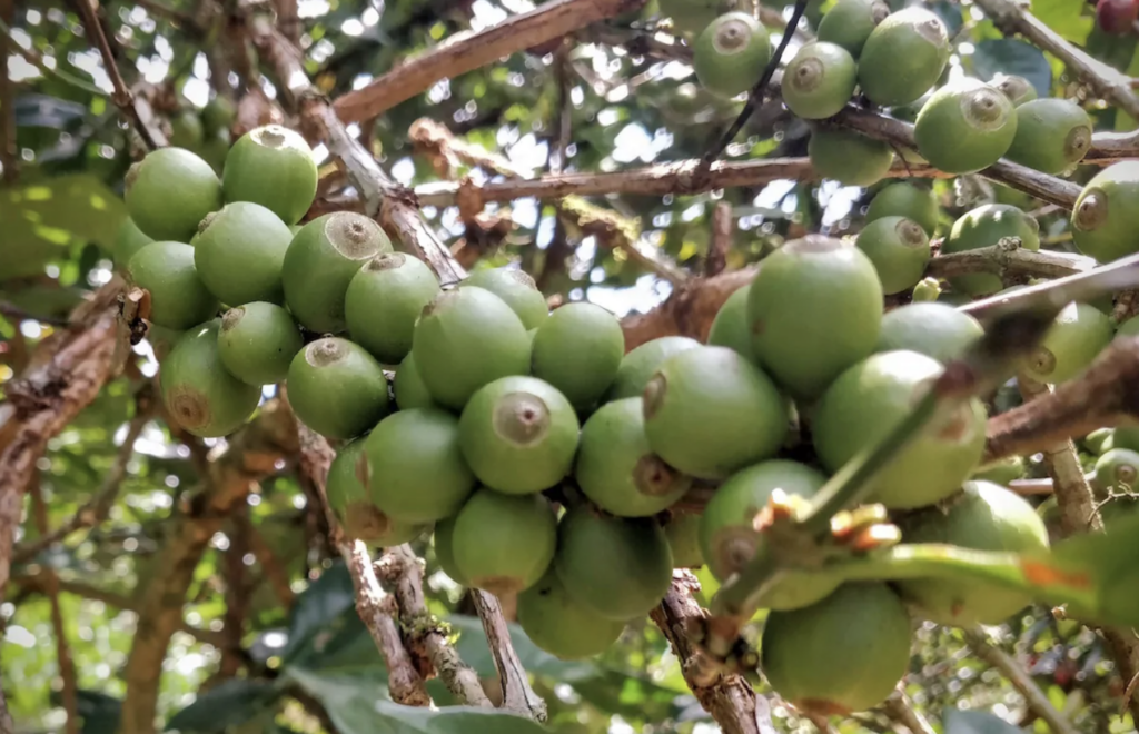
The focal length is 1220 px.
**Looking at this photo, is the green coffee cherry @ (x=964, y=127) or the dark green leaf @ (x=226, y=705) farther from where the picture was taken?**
Probably the dark green leaf.

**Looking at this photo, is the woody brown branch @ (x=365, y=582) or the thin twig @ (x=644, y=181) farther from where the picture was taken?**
Probably the thin twig.

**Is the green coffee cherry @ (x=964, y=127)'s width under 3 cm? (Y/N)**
Y

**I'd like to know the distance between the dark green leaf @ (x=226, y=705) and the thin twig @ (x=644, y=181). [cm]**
Just about 16.4 cm.

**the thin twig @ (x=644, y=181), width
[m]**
Close to 0.005 m.

